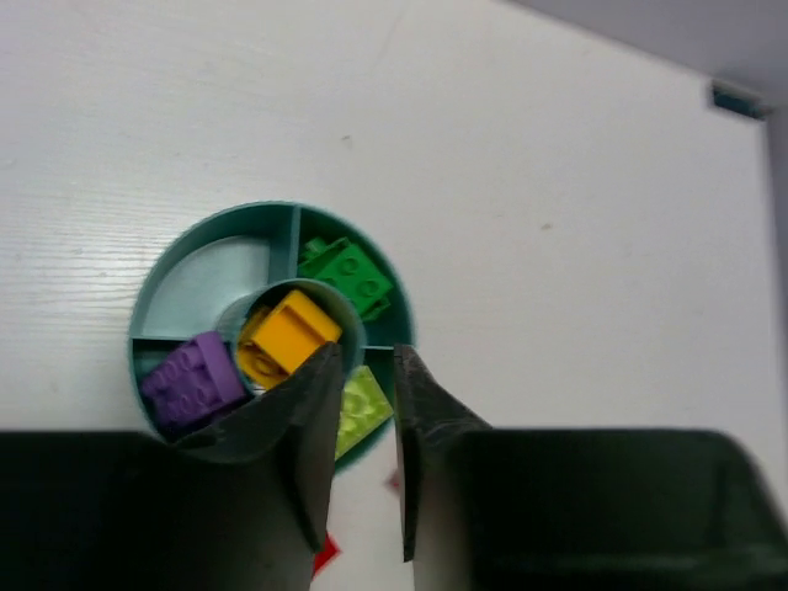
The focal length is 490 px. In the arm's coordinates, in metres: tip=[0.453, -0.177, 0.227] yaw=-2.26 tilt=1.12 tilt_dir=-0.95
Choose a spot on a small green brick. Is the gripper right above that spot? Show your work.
Small green brick: at (365, 411)
Where the gripper would land: (238, 369)
Offset right in the image ≈ 0.050 m
Offset up in the image ≈ -0.025 m
Image right, in the arm's axes = (cos(yaw), sin(yaw)) = (cos(-2.26), sin(-2.26)) = (-0.636, -0.772)
Image up, in the arm's axes = (-sin(yaw), cos(yaw)) = (0.772, -0.636)
Move = offset right × image right + offset up × image up = 0.050 × (-0.636, -0.772) + (-0.025) × (0.772, -0.636) = (-0.051, -0.023) m
New position = tip + move = (0.453, -0.177) + (-0.051, -0.023) = (0.402, -0.200) m
Distance to move = √((-0.051)² + (-0.023)²) = 0.056 m
Lined up (within 0.02 m)? 0.056 ≥ 0.02, so no
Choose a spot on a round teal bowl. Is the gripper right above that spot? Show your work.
Round teal bowl: at (206, 282)
Where the gripper would land: (238, 369)
Offset right in the image ≈ -0.025 m
Offset up in the image ≈ 0.057 m
Image right, in the arm's axes = (cos(yaw), sin(yaw)) = (cos(-2.26), sin(-2.26)) = (-0.636, -0.772)
Image up, in the arm's axes = (-sin(yaw), cos(yaw)) = (0.772, -0.636)
Move = offset right × image right + offset up × image up = -0.025 × (-0.636, -0.772) + 0.057 × (0.772, -0.636) = (0.060, -0.017) m
New position = tip + move = (0.453, -0.177) + (0.060, -0.017) = (0.513, -0.194) m
Distance to move = √(0.060² + (-0.017)²) = 0.062 m
Lined up (within 0.02 m)? 0.062 ≥ 0.02, so no
